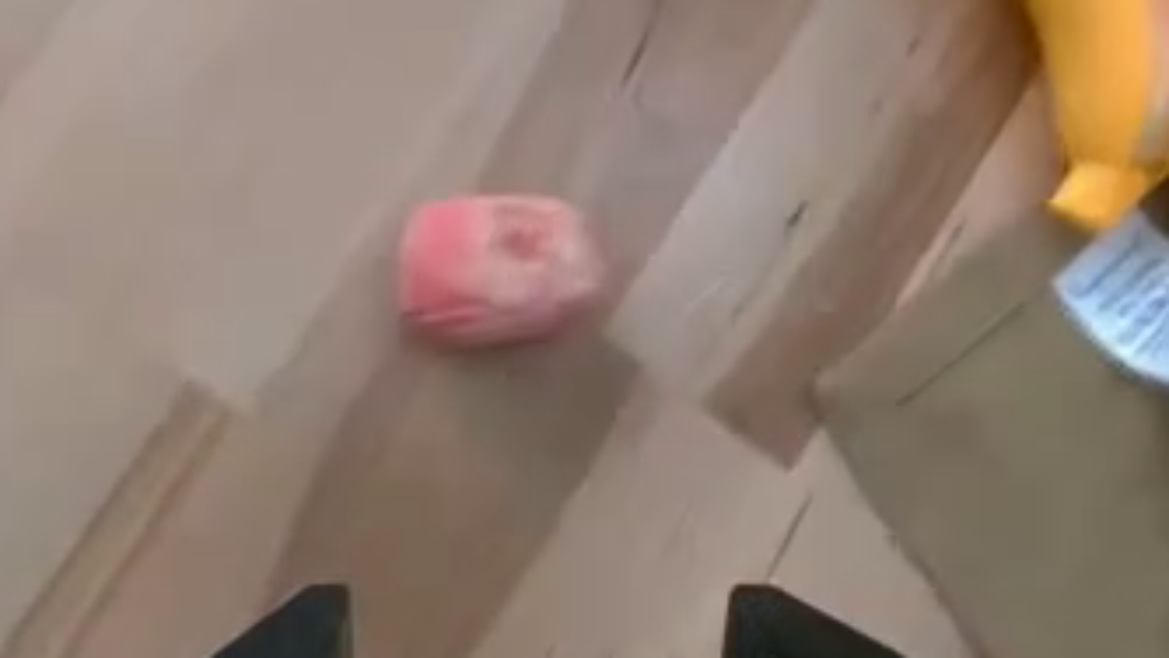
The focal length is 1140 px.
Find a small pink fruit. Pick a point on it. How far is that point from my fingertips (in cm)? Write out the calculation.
Where the fingertips would meet: at (560, 645), depth ≈ 11.0 cm
Small pink fruit: at (498, 250), depth ≈ 18.1 cm
Forward = object depth - fingertip depth = 18.1 - 11.0 = 7.1 cm
Right of the fingertips ≈ -0.3 cm
Down from the fingertips ≈ -5.1 cm
Straight-line distance = sqrt(forward^2 + right^2 + down^2) = sqrt(7.1^2 + (-0.3)^2 + (-5.1)^2) = 8.7 cm
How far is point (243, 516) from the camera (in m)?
0.195
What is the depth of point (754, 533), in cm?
20.8
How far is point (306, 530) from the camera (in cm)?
19.6
